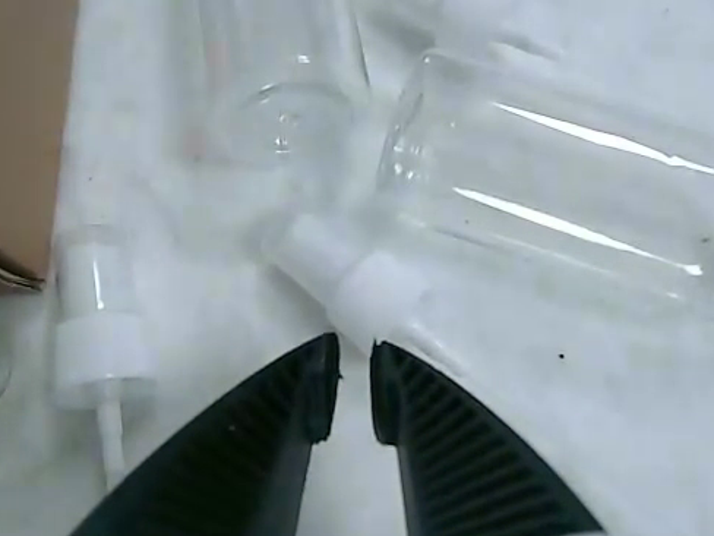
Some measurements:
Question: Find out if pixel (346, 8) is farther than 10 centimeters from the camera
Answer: Yes

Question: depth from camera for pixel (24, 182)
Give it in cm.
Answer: 17.8 centimeters

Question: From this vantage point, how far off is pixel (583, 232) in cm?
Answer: 18.3 centimeters

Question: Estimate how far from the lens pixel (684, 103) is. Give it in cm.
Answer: 19.7 centimeters

